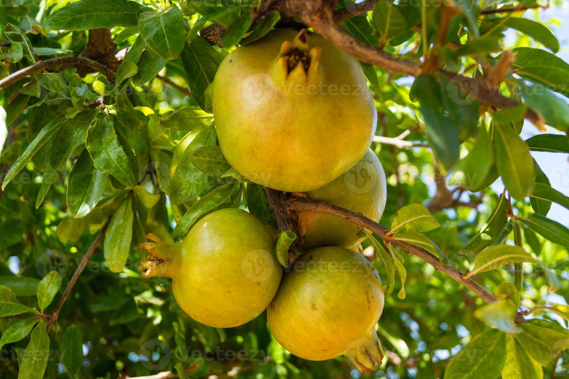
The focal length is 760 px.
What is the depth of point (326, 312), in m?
0.430
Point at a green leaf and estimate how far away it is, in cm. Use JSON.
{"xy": [436, 120], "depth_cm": 36.0}
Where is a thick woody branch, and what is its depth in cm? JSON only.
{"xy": [387, 236], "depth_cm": 42.5}
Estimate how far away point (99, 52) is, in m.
0.606
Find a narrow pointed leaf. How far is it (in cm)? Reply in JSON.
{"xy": [513, 161], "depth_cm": 38.6}
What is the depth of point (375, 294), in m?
0.446
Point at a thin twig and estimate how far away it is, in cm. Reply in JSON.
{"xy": [75, 276], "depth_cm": 52.6}
